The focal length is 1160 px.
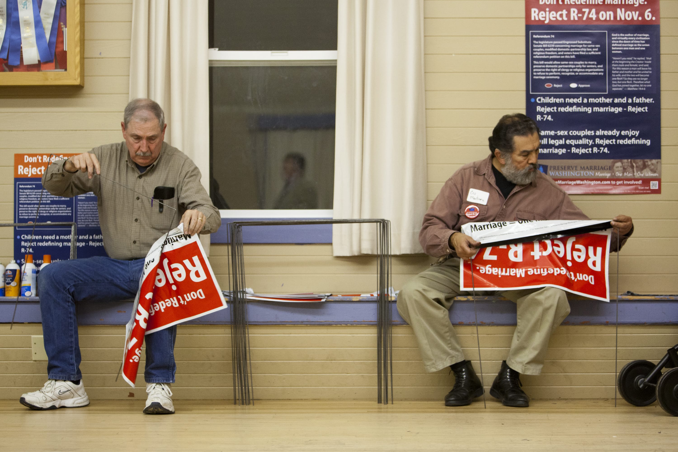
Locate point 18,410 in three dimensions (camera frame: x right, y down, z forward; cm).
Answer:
(-126, 72, 456)

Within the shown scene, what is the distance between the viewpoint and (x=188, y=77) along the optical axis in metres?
5.86

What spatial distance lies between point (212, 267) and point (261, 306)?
64cm

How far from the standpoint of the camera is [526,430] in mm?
3875

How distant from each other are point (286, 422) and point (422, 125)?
2.18 meters

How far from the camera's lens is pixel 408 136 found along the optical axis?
18.9 ft

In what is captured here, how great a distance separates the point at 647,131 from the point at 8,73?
3284mm

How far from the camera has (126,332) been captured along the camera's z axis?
14.7 ft

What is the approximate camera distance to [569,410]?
179 inches

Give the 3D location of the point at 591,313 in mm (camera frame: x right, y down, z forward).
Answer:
(1097, 381, 5051)

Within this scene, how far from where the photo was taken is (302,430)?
153 inches

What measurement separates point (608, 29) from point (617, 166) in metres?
0.71

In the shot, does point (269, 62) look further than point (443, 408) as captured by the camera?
Yes

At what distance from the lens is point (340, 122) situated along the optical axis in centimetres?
587

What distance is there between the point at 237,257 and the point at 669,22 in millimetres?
2538

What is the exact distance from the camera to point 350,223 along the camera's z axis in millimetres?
5699

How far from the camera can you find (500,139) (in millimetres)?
5266

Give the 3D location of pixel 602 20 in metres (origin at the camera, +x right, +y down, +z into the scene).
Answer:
(1.36, -1.06, 5.99)

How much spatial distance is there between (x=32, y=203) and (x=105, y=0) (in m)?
1.13

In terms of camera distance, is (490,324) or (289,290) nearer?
(490,324)

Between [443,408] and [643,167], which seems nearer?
[443,408]
